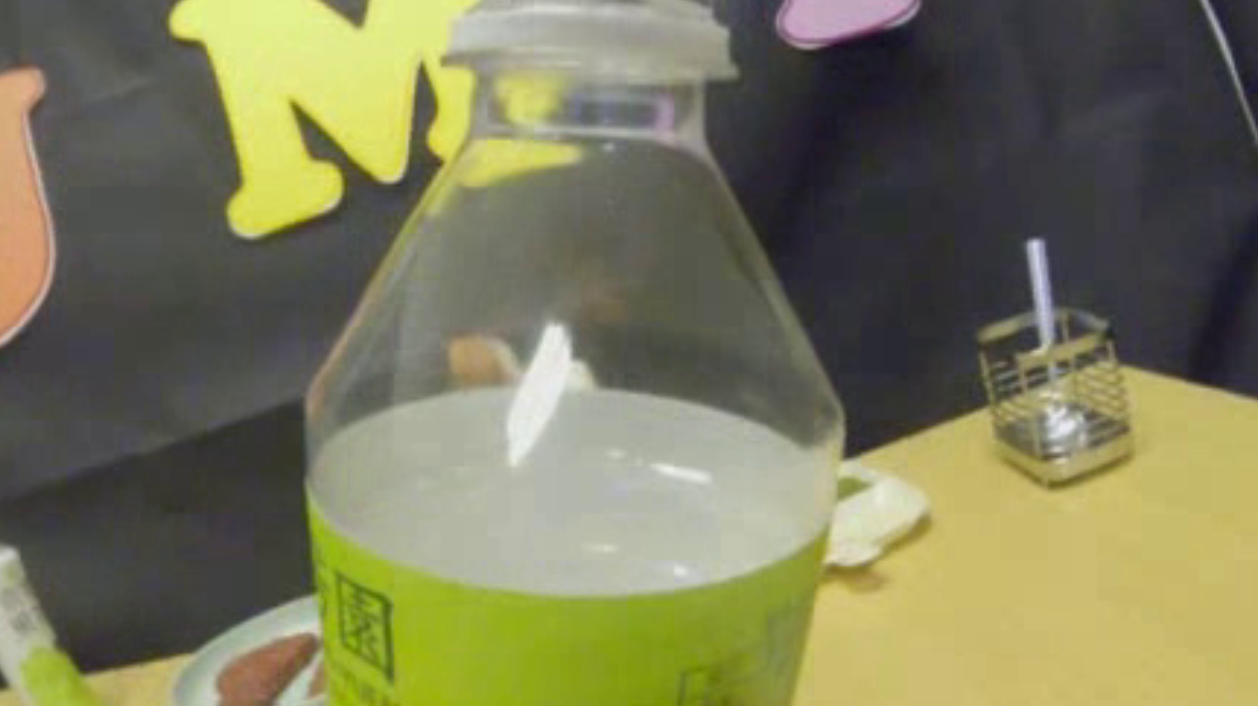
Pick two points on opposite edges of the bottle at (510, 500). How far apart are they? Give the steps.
Physical span: about 5.7 cm
Endpoints: (307, 500), (833, 500)
Apparent span = 833 - 307 = 526 px
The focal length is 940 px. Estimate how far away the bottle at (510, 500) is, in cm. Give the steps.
Distance from the camera = focal length * physical span / apparent span = 940 * 5.7 / 526 = 10.2 cm
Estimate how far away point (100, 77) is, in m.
0.76
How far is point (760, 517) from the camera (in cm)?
9.4
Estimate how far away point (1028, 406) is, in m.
0.57
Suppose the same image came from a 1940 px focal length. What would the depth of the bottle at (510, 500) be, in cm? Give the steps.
Distance from the camera = focal length * physical span / apparent span = 1940 * 5.7 / 526 = 21.0 cm
